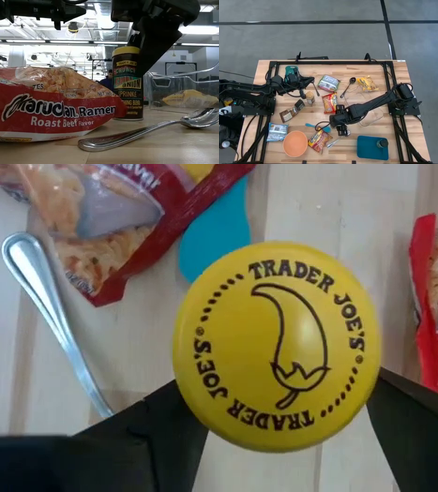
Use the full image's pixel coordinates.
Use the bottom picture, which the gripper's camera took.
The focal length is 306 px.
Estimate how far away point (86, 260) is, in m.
0.135
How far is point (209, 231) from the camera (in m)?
0.165
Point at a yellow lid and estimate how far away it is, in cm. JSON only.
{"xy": [277, 346], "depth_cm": 7.0}
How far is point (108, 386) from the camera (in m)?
0.171
